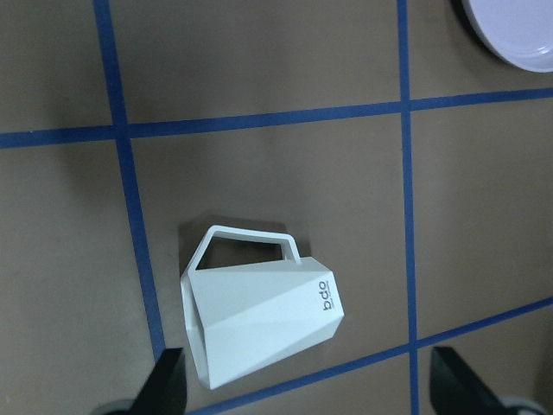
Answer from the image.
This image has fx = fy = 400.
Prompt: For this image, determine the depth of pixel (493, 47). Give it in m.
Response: ~0.35 m

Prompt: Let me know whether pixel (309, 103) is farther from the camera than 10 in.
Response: yes

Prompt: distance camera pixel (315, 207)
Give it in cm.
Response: ~33 cm

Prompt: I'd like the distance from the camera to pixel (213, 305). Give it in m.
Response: ~0.25 m

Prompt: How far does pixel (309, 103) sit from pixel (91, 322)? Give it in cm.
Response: ~23 cm

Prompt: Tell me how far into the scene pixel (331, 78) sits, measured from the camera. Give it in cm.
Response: ~32 cm

